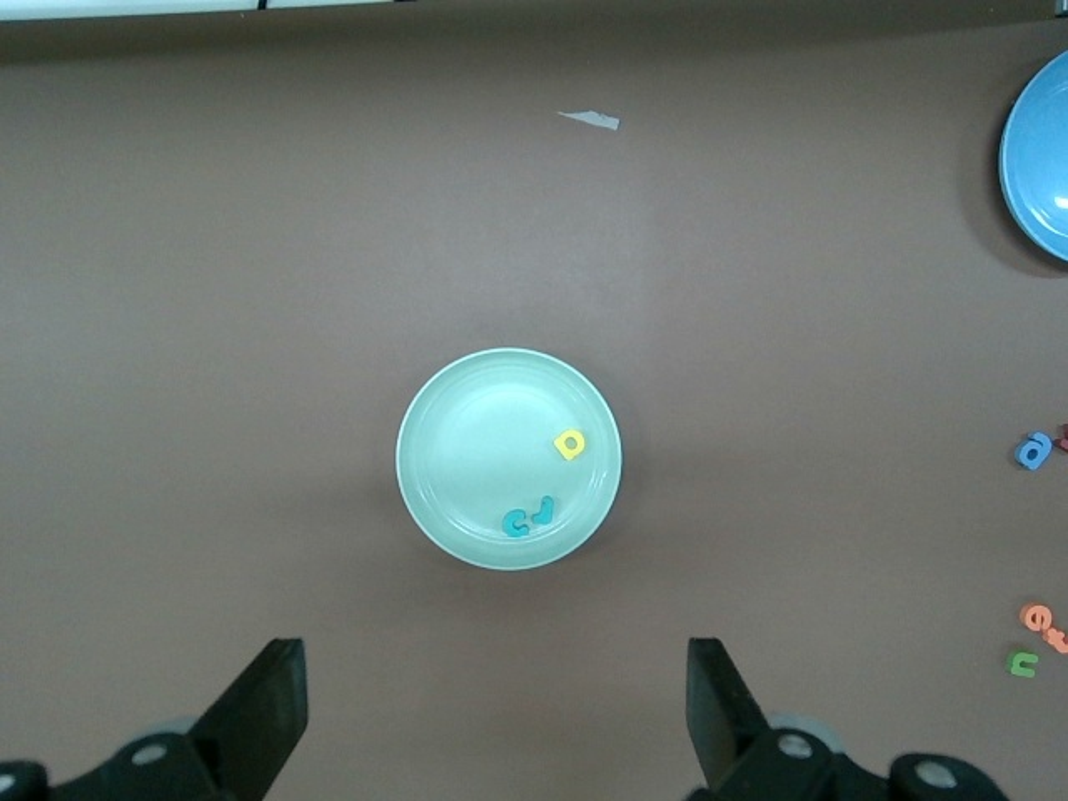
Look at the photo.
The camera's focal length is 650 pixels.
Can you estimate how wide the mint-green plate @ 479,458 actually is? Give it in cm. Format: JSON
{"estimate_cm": 19.9}
